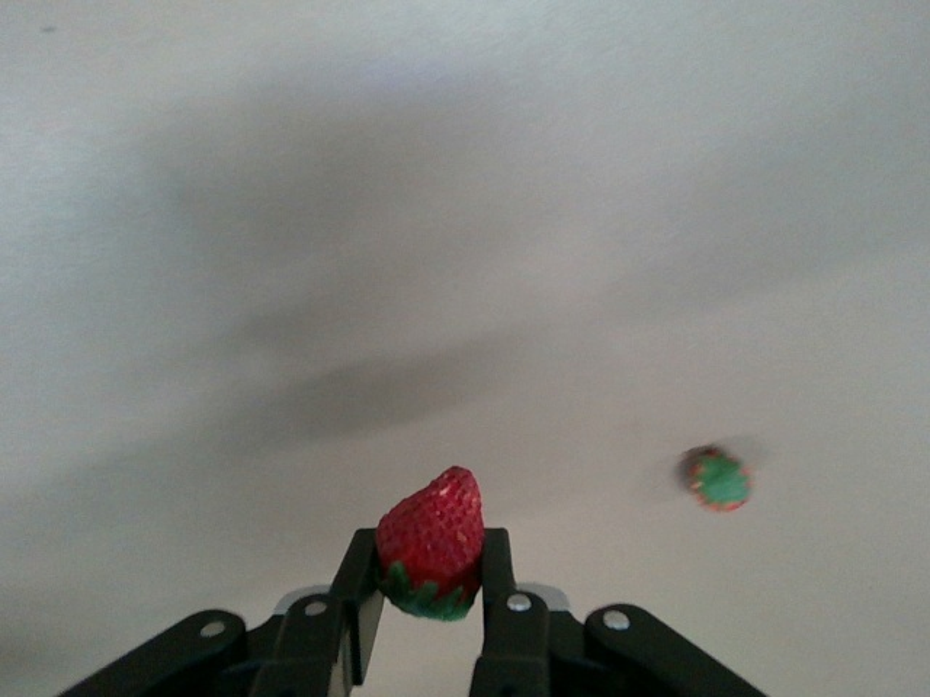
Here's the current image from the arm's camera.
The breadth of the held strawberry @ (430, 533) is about 3 cm.
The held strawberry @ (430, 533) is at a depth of 15 cm.
